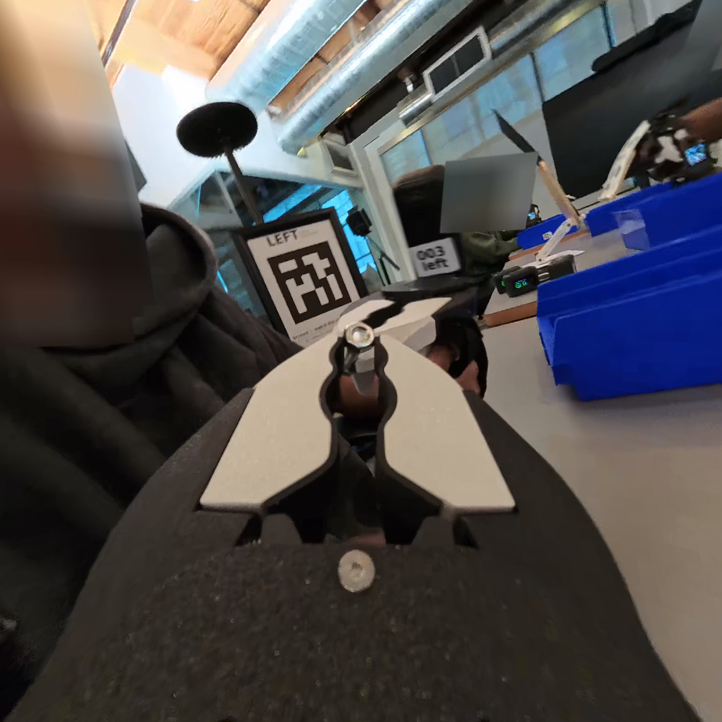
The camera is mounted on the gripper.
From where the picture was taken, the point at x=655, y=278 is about 1.3 feet away.
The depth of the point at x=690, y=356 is 0.9 feet.
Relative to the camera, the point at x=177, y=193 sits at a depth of 9.8 feet.
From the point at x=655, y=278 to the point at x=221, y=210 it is 14.7 feet.
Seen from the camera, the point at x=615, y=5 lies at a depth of 10.7 feet.
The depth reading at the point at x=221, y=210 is 12.7 feet.
